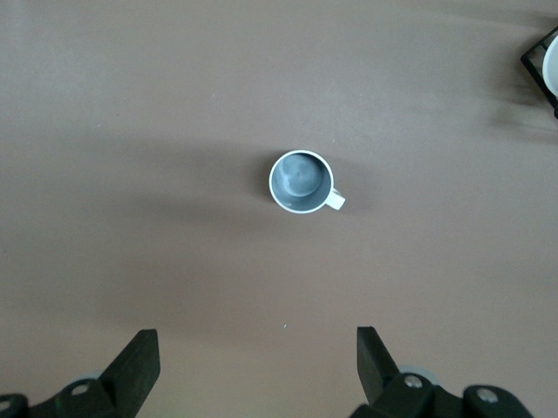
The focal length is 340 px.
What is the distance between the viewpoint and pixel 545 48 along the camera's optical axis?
455mm

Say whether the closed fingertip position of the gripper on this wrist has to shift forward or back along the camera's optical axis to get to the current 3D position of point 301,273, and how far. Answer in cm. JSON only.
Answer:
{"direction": "forward", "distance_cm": 39.4}

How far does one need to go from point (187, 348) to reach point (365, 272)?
34.1 cm

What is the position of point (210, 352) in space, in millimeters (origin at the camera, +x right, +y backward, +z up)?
(-126, -598, -253)

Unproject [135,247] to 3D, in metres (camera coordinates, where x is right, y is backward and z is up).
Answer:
(-0.242, -0.560, -0.062)

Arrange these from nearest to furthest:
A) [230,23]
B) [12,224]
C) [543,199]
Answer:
[230,23], [543,199], [12,224]

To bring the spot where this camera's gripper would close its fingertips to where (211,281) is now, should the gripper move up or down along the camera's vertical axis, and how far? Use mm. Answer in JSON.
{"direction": "down", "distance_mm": 60}

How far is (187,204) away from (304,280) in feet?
0.748

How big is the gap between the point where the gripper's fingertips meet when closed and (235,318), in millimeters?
441

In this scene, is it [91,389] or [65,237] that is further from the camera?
[65,237]

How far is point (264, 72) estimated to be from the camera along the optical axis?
49.1cm

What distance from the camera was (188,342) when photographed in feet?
1.953

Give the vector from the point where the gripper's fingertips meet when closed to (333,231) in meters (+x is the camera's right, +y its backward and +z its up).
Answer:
(0.094, -0.376, 0.026)

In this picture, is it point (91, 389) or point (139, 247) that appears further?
point (139, 247)

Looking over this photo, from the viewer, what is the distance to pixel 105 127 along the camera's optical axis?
0.518m

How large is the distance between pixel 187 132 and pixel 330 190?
23.8 cm

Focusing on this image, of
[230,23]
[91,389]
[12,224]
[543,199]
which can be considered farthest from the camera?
[12,224]

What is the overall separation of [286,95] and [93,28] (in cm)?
29.7

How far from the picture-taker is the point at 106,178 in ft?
1.756

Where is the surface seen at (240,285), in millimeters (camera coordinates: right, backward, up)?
(-69, -567, -126)

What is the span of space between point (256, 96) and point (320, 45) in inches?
4.54

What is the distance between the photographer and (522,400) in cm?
59.5

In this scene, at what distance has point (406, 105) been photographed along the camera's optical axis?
493 millimetres

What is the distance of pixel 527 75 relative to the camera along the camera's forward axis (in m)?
0.476

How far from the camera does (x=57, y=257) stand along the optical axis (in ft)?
1.867

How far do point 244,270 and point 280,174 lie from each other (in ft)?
0.562

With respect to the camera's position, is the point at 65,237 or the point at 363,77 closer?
the point at 363,77
